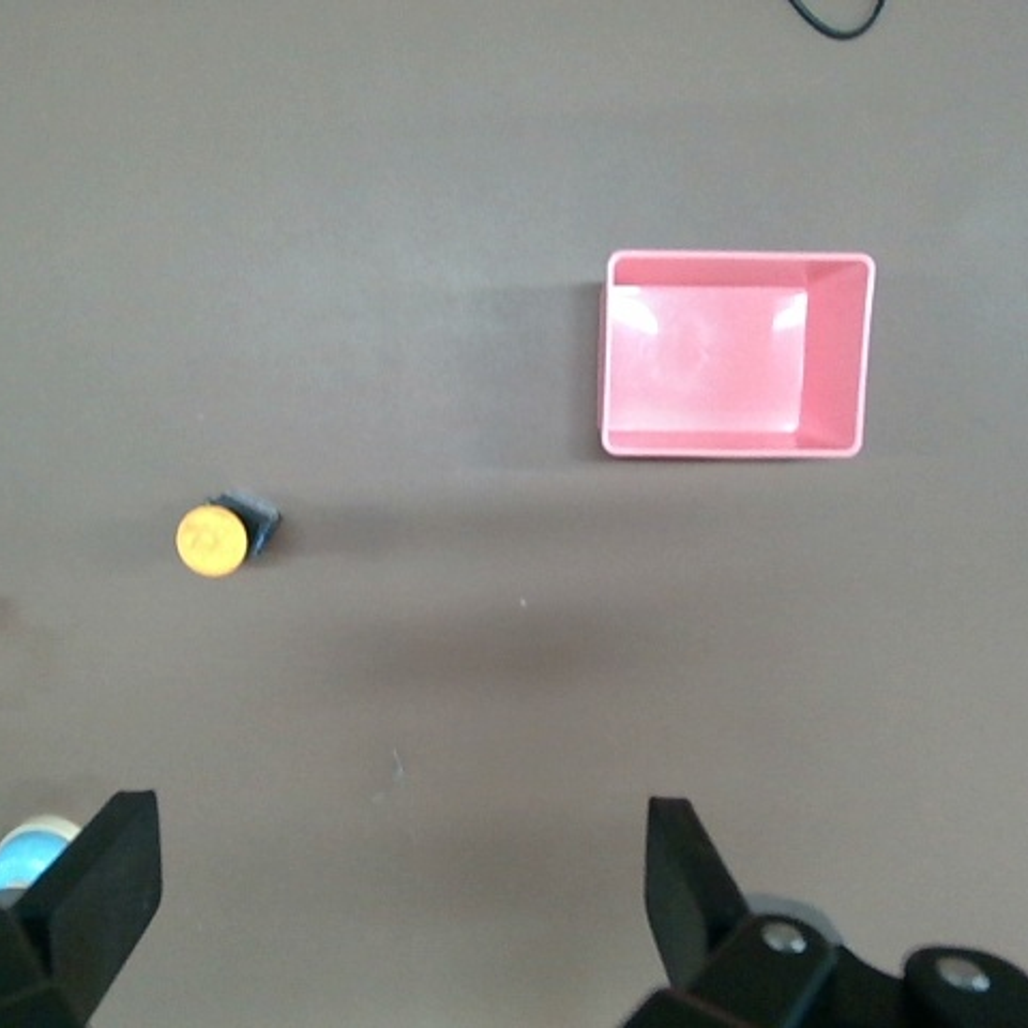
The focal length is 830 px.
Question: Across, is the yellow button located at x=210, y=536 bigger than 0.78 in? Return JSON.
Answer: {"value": true}

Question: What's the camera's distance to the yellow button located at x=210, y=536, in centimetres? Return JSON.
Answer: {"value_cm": 45.7}

